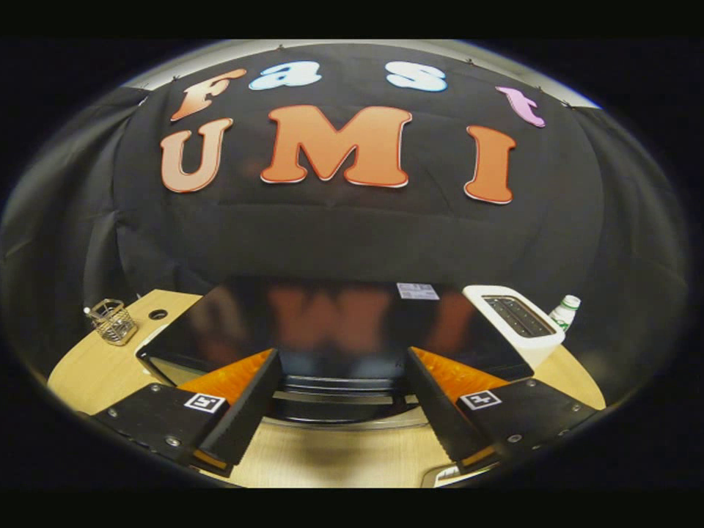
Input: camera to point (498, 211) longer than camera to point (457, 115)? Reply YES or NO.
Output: YES.
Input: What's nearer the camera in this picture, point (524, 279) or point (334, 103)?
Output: Point (334, 103).
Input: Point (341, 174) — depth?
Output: 52.5 centimetres.
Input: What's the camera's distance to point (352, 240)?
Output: 59.0 centimetres.
